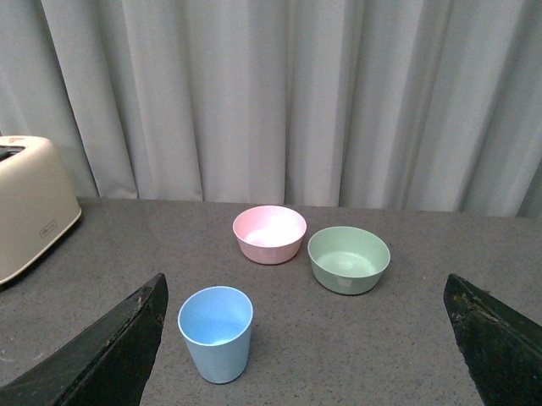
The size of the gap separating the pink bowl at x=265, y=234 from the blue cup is 5.3 inches.
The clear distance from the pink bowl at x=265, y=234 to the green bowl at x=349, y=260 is 0.5 inches.
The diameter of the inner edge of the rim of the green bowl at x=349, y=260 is 4.3 inches.
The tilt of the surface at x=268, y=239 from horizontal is 12°.
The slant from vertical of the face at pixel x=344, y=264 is 83°.
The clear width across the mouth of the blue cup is 2.8 inches.
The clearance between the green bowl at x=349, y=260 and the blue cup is 5.3 inches.
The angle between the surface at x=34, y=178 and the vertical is 2°.
